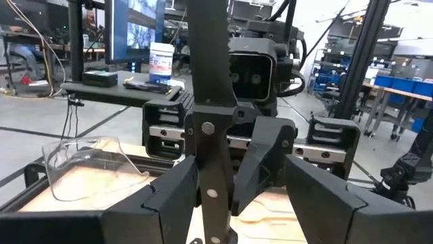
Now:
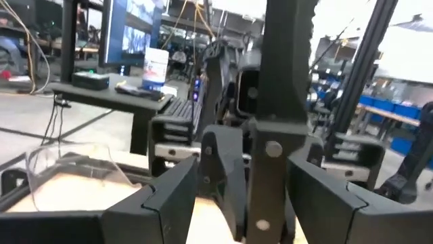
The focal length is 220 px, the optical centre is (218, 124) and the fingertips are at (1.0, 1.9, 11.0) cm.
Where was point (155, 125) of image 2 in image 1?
[148, 108]
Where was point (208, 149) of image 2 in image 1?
[190, 130]
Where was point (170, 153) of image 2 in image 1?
[161, 133]
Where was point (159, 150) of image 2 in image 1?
[152, 130]
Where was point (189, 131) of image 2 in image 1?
[179, 113]
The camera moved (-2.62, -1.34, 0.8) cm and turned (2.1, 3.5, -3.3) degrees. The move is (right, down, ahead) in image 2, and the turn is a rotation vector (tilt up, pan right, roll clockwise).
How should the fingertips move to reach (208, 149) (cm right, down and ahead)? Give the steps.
In image 1: (190, 130)
Lens distortion: small
Corrected for the turn = (190, 130) rotated by (-2.1, -3.5, 3.3) degrees = (176, 136)
Parallax in x = 176 − 208 = -32 px
Pixels from centre = 176 − 218 = -42 px
Depth = (focal length × move right − pixels from centre × move ahead) ÷ parallax = (220 × (-2.62) − (-42) × 0.8) ÷ (-32) = (-576.4 − (-33.6)) ÷ (-32) = -542.8 ÷ (-32) = 17.0 cm
Right of the camera = (x − centre x) × depth ÷ focal length = (208 − 218) × 17.0 ÷ 220 = -0.8 cm
Down from the camera = (y − centre y) × depth ÷ focal length = (149 − 124) × 17.0 ÷ 220 = 1.9 cm
Offset = (right, down, depth) − fingertips = (-0.8, 1.9, 17.0) − (1.0, 1.9, 11.0) = (-1.8, 0.0, 6.0) cm
Would the fingertips close on that exact spot? no
